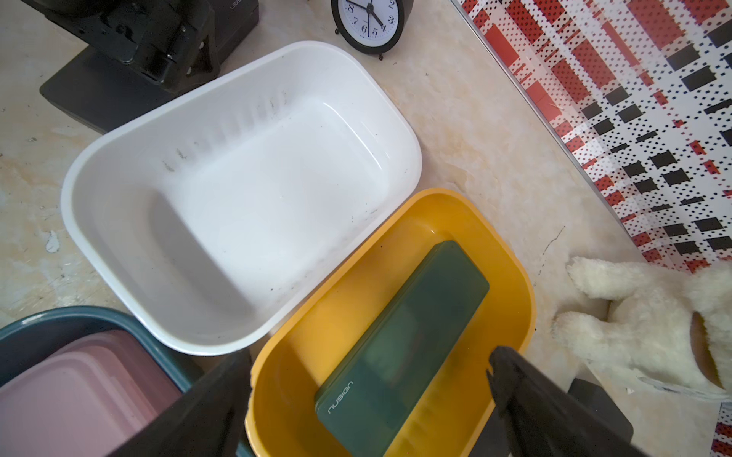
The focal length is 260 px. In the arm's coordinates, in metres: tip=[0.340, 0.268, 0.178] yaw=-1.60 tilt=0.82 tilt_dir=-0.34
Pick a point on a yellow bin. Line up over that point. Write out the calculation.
Yellow bin: at (301, 356)
Where the gripper would land: (316, 335)
Offset right in the image ≈ -0.013 m
Offset up in the image ≈ -0.016 m
Image right, in the arm's axes = (cos(yaw), sin(yaw)) = (cos(-1.60), sin(-1.60)) = (-0.029, -1.000)
Image up, in the arm's axes = (-sin(yaw), cos(yaw)) = (1.000, -0.029)
Move = offset right × image right + offset up × image up = -0.013 × (-0.029, -1.000) + (-0.016) × (1.000, -0.029) = (-0.016, 0.013) m
Goal = tip + move = (0.340, 0.268) + (-0.016, 0.013) = (0.324, 0.281) m
Distance to move = √((-0.016)² + 0.013²) = 0.021 m
Lined up already (within 0.02 m)? 0.021 ≥ 0.02, so no
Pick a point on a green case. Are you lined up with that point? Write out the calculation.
Green case: at (367, 397)
Where the gripper would land: (316, 335)
Offset right in the image ≈ 0.042 m
Offset up in the image ≈ -0.045 m
Image right, in the arm's axes = (cos(yaw), sin(yaw)) = (cos(-1.60), sin(-1.60)) = (-0.029, -1.000)
Image up, in the arm's axes = (-sin(yaw), cos(yaw)) = (1.000, -0.029)
Move = offset right × image right + offset up × image up = 0.042 × (-0.029, -1.000) + (-0.045) × (1.000, -0.029) = (-0.046, -0.041) m
Goal = tip + move = (0.340, 0.268) + (-0.046, -0.041) = (0.294, 0.227) m
Distance to move = √((-0.046)² + (-0.041)²) = 0.062 m
Lined up (within 0.02 m)? 0.062 ≥ 0.02, so no
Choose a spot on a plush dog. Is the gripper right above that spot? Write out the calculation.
Plush dog: at (664, 335)
Where the gripper would land: (316, 335)
Offset right in the image ≈ 0.327 m
Offset up in the image ≈ 0.001 m
Image right, in the arm's axes = (cos(yaw), sin(yaw)) = (cos(-1.60), sin(-1.60)) = (-0.029, -1.000)
Image up, in the arm's axes = (-sin(yaw), cos(yaw)) = (1.000, -0.029)
Move = offset right × image right + offset up × image up = 0.327 × (-0.029, -1.000) + 0.001 × (1.000, -0.029) = (-0.008, -0.327) m
Goal = tip + move = (0.340, 0.268) + (-0.008, -0.327) = (0.332, -0.059) m
Distance to move = √((-0.008)² + (-0.327)²) = 0.327 m
Lined up (within 0.02 m)? 0.327 ≥ 0.02, so no
